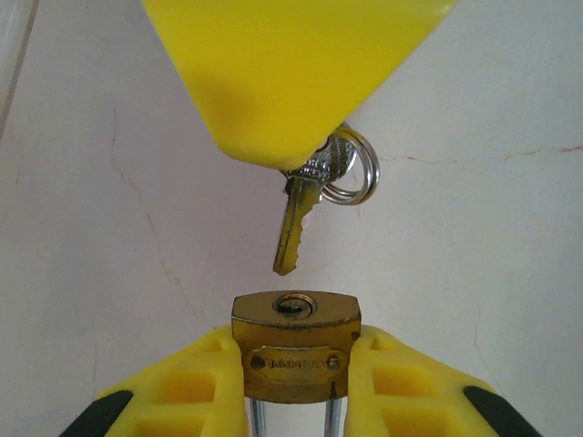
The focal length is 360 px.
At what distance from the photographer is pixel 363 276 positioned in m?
0.21

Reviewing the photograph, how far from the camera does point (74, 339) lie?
1.050 ft

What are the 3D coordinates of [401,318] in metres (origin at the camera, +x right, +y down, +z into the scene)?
(0.059, 0.054, 0.193)

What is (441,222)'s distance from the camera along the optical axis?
191mm

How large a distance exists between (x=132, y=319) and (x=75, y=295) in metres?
0.08

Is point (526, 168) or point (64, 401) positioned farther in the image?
point (64, 401)

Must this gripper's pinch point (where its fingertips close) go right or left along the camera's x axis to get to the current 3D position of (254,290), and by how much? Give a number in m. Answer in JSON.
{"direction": "left", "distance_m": 0.026}

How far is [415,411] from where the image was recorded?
0.191 ft

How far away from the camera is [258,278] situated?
23.9cm

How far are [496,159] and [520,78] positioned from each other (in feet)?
0.14

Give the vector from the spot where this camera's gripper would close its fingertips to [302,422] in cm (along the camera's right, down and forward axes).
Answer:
(0.5, 8.6, 11.6)

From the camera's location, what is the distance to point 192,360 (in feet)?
0.25

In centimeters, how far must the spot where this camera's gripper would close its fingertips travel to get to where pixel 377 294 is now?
11.7

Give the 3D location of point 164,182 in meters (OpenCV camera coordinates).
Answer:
(-0.106, -0.029, 0.297)

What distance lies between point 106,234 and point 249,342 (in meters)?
0.29

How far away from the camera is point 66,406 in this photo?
0.31 metres

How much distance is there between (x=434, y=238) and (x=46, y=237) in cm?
37.6

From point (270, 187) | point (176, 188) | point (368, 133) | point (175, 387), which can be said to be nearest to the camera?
point (175, 387)

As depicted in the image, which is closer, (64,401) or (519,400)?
(519,400)

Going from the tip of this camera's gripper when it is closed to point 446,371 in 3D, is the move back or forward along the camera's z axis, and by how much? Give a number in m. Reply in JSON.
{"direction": "back", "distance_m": 0.024}

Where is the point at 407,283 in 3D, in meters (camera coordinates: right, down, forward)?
(0.063, 0.036, 0.194)

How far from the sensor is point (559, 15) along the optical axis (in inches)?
7.08

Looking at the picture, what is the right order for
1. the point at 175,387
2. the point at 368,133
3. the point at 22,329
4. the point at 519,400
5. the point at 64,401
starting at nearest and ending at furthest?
the point at 175,387 → the point at 519,400 → the point at 368,133 → the point at 64,401 → the point at 22,329

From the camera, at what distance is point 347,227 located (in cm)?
21.5

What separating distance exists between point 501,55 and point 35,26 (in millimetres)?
537

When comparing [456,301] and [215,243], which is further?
[215,243]

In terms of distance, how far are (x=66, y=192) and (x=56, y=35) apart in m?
0.21
